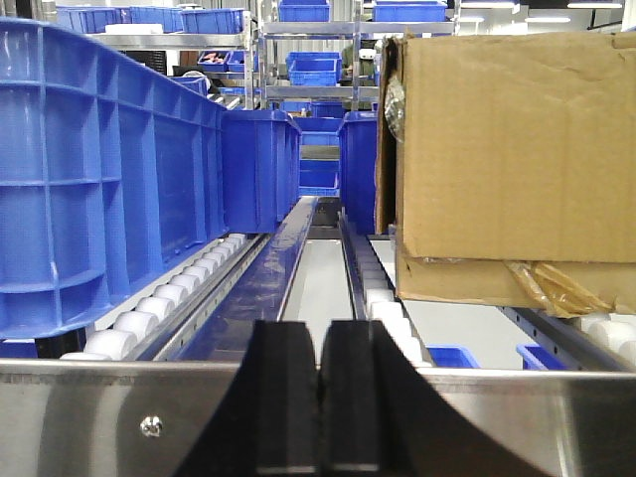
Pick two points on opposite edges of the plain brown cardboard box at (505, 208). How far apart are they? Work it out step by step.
True span ≈ 18.7 cm
Edge pixels: (505, 36), (505, 305)
Apparent span = 305 - 36 = 269 px
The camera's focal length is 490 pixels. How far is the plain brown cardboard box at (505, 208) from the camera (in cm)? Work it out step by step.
Depth = focal length × true span / apparent span = 490 × 18.7 / 269 = 34.1 cm
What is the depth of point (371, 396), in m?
0.085
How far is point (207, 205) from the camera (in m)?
0.578
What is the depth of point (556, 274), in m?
0.346
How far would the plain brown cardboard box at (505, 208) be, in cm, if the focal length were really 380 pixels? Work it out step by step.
Depth = focal length × true span / apparent span = 380 × 18.7 / 269 = 26.4 cm
